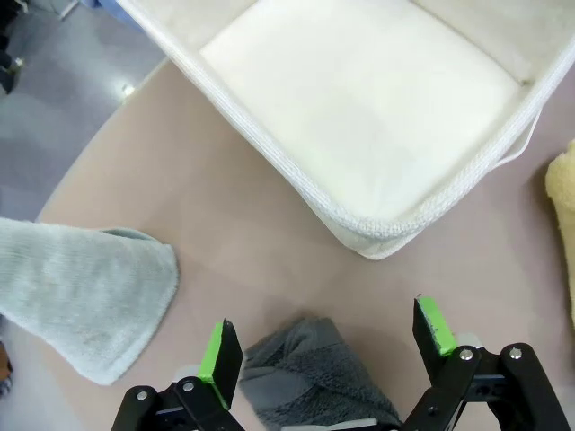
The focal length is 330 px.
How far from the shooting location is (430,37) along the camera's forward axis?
0.246 meters

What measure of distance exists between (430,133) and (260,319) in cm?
20.5

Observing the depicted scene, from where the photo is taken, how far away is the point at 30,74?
1.923 m

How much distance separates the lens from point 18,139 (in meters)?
1.800

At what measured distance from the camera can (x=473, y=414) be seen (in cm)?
20.3

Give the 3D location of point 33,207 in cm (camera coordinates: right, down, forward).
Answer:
(-158.0, -6.8, 161.0)

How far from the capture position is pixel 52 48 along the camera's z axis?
1.881 metres

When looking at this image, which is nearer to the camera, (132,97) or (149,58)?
(132,97)

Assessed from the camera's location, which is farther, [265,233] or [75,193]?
[75,193]

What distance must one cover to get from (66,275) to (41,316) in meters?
0.037

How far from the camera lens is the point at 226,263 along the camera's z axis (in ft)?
0.894

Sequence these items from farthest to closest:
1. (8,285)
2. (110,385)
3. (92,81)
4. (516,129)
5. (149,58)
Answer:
(92,81) → (149,58) → (110,385) → (8,285) → (516,129)

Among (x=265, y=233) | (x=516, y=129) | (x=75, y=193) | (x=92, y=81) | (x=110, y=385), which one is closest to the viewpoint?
(x=516, y=129)

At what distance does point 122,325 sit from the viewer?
252 millimetres

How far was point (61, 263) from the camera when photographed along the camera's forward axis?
16.3 centimetres

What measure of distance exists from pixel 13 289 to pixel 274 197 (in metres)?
0.205

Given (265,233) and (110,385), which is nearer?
(265,233)

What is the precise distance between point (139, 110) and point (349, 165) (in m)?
0.233

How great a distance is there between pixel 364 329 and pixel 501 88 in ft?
0.781

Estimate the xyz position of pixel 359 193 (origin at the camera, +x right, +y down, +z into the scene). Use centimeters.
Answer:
(5.8, -2.0, 24.8)

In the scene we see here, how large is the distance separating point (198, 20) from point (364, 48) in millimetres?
160

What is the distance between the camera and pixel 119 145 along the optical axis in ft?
1.051

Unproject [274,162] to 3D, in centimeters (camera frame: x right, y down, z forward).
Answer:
(-0.4, -2.2, 12.3)
